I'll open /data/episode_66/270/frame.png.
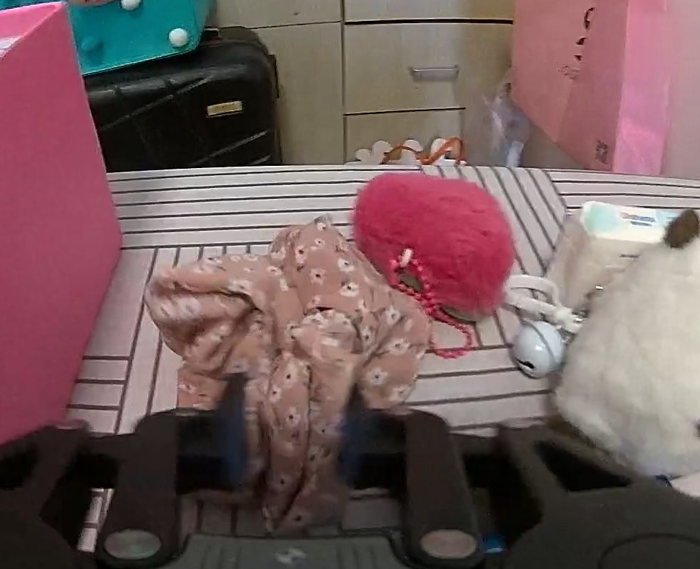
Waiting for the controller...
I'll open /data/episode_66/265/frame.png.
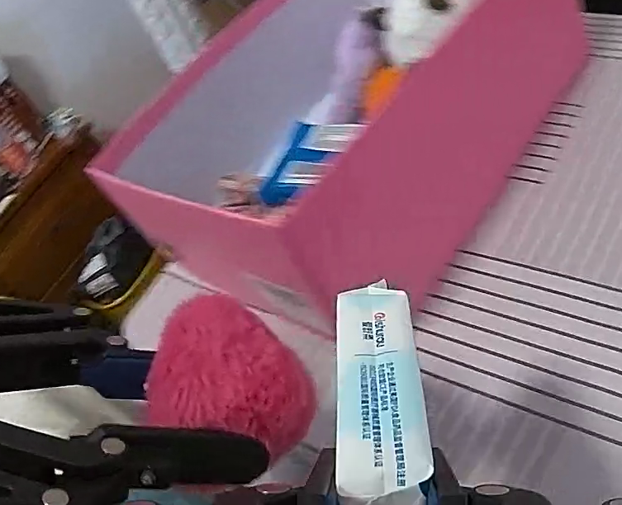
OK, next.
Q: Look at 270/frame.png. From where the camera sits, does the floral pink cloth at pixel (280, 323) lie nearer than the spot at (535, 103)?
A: Yes.
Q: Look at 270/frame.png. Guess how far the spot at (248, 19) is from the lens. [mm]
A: Around 830 millimetres.
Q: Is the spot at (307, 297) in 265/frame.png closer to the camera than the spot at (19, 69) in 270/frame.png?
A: No.
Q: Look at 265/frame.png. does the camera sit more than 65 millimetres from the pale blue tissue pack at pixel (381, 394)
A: Yes.
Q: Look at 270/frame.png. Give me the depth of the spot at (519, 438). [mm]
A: Around 94 millimetres.
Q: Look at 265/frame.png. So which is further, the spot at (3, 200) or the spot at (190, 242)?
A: The spot at (3, 200).
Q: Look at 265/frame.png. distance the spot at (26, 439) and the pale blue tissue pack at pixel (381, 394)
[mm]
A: Around 99 millimetres.
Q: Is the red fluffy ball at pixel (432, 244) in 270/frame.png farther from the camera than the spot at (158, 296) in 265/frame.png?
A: No.
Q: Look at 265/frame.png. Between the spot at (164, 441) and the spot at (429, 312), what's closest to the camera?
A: The spot at (164, 441).
